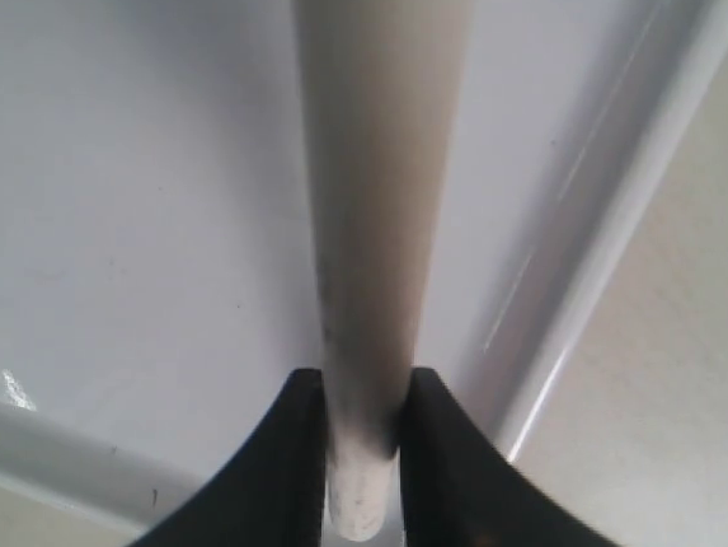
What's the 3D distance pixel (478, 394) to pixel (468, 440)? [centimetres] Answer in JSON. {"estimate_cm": 7.3}
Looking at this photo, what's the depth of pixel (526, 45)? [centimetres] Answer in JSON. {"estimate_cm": 13.0}
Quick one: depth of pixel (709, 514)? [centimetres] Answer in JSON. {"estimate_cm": 16.8}
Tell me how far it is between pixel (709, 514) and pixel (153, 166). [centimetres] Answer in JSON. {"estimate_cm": 16.7}
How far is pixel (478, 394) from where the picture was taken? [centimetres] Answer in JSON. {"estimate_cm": 16.1}
